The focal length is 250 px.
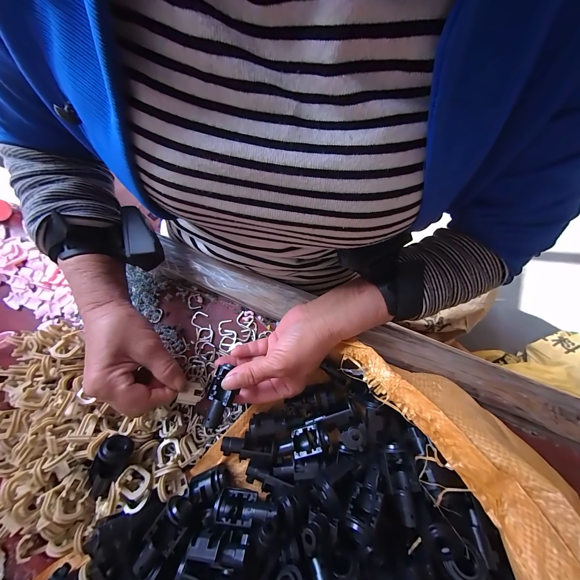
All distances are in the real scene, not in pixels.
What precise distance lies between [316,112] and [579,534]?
274 mm

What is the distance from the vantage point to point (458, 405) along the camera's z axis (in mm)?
203

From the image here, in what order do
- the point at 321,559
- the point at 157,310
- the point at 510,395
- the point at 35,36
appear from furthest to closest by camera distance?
the point at 157,310 > the point at 510,395 > the point at 321,559 > the point at 35,36

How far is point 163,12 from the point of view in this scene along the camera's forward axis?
112mm

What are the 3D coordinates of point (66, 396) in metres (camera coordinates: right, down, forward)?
(-0.228, 0.109, 0.252)

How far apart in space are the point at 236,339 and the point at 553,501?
0.275 meters

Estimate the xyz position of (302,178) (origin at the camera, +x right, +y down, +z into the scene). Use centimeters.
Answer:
(0.7, -6.5, 14.3)

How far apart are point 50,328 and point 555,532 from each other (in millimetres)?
461

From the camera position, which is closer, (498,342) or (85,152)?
(85,152)

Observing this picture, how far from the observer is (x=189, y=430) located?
26.2cm

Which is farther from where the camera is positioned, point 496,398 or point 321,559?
point 496,398

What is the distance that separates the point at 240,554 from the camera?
0.182m

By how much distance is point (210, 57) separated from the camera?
116mm

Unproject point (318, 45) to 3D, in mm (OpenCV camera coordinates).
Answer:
(13, -113, 114)

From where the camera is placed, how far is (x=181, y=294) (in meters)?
0.312

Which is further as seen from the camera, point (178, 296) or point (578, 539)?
point (178, 296)

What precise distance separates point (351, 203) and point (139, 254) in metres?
0.213

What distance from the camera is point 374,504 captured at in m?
0.197

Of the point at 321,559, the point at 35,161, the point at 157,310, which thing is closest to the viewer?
the point at 321,559

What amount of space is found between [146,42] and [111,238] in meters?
0.182

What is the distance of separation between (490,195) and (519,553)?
23.4cm

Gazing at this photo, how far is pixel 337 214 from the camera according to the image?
0.158 metres

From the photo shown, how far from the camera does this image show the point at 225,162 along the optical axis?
0.463 ft
